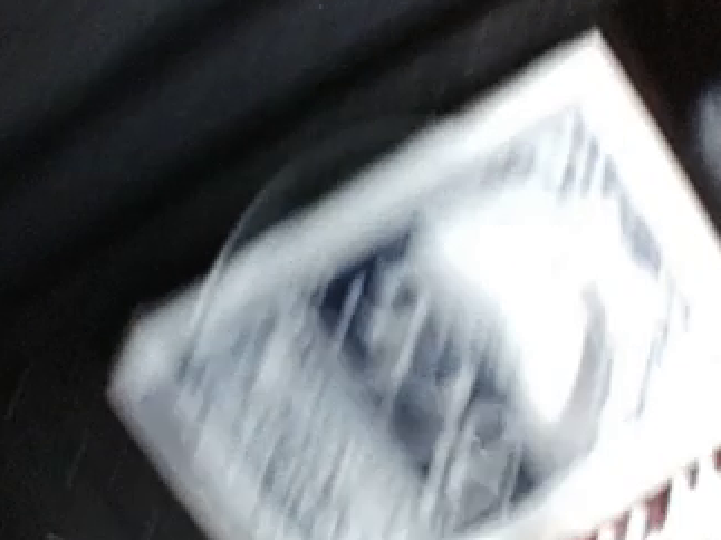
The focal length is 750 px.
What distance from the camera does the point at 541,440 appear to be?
0.115 meters

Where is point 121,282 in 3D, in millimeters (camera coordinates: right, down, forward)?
(-39, 2, 117)

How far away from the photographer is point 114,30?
0.325ft

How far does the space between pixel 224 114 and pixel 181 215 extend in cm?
1.8

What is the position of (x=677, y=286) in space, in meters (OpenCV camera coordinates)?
(0.051, 0.003, 0.114)

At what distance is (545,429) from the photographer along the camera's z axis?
0.115 meters

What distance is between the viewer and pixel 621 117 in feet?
0.367

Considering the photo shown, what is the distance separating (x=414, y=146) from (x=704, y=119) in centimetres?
4.8

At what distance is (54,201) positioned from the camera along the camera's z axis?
0.107 meters

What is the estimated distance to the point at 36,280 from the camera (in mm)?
115

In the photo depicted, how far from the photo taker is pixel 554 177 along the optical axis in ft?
0.365

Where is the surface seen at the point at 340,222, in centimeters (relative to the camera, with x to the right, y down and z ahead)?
(-0.3, -0.7, 10.8)

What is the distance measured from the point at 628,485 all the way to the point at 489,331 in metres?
0.038

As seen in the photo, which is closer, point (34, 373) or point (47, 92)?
point (47, 92)

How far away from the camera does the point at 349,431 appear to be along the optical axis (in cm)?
11.4

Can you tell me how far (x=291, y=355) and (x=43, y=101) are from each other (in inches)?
2.09

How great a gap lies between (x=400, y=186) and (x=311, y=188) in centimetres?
1.3

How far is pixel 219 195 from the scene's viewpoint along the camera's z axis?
0.371 ft

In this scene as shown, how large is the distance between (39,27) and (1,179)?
0.026m
